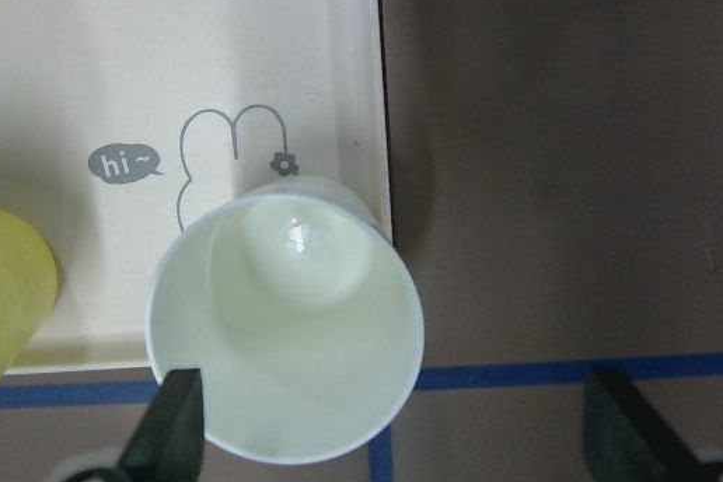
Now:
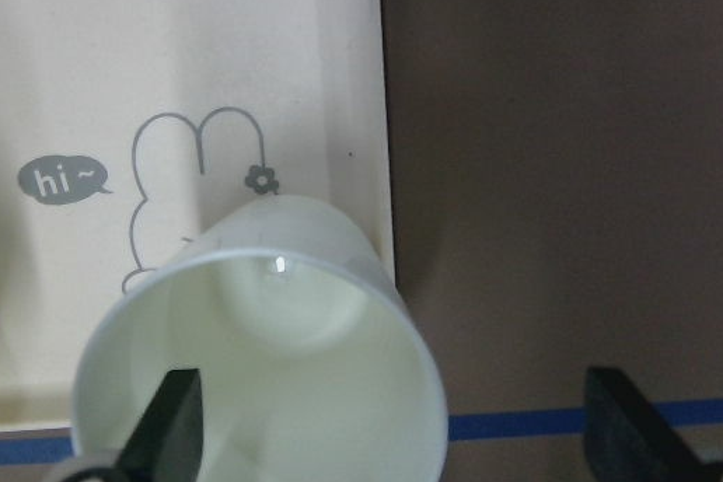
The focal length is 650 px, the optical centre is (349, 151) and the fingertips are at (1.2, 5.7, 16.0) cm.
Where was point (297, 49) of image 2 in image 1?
[313, 58]
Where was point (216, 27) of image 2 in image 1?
[248, 40]
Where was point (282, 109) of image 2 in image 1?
[301, 106]
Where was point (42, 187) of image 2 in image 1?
[107, 169]
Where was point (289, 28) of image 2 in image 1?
[307, 41]
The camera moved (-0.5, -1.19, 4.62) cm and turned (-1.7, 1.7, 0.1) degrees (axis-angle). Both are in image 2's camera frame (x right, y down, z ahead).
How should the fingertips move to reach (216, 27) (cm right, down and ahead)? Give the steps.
Match in image 1: (248, 40)
Lens distortion: small, but the shift is too small to rely on once the turn is undone
Estimated depth: about 19.8 cm
Right of the camera = (x - centre x) * depth / focal length = (216 - 349) * 19.8 / 650 = -4.1 cm
Down from the camera = (y - centre y) * depth / focal length = (27 - 151) * 19.8 / 650 = -3.8 cm
From the fingertips = (right, down, depth) - fingertips = (-4.1, -3.8, 19.8) - (1.2, 5.7, 16.0) = (-5.3, -9.5, 3.8) cm
Between the fingers? no
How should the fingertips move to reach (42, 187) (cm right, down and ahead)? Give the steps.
Match in image 1: (107, 169)
Lens distortion: small
With the camera's turn undone = (107, 169) rotated by (1.7, -1.7, -0.1) degrees = (85, 150)
Disparity in x = 85 - 42 = 43 px
Pixels from centre = 85 - 349 = -264 px
Depth = (focal length * move right - pixels from centre * move ahead) / disparity = (650 * (-0.5) - (-264) * 4.62) / 43 = (-325 - (-1219.68)) / 43 = 894.68 / 43 = 20.8 cm
Right of the camera = (x - centre x) * depth / focal length = (42 - 349) * 20.8 / 650 = -9.8 cm
Down from the camera = (y - centre y) * depth / focal length = (187 - 151) * 20.8 / 650 = 1.2 cm
From the fingertips = (right, down, depth) - fingertips = (-9.8, 1.2, 20.8) - (1.2, 5.7, 16.0) = (-11.0, -4.5, 4.8) cm
Between the fingers? no
